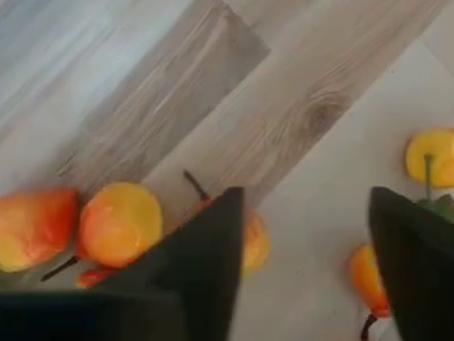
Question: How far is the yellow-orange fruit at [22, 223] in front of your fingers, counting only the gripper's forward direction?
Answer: The forward offset of the yellow-orange fruit at [22, 223] from the gripper's fingertips along the gripper's pointing direction is 0.029 meters.

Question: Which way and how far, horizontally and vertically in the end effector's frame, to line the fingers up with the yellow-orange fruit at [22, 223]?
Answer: The alignment correction needed for the yellow-orange fruit at [22, 223] in the end effector's frame is 0.098 meters to the left and 0.024 meters down.

